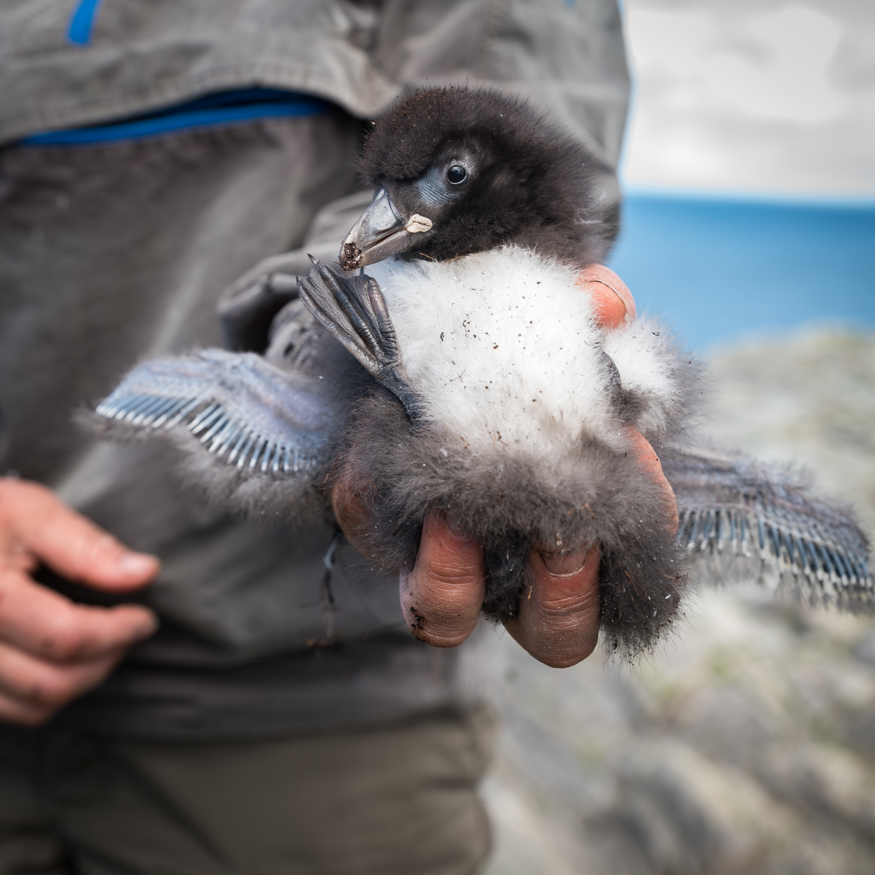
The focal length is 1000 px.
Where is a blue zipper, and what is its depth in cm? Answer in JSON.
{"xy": [189, 117], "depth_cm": 33.5}
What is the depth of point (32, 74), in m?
0.34
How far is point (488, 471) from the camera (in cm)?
20.7
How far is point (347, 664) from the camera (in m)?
0.35
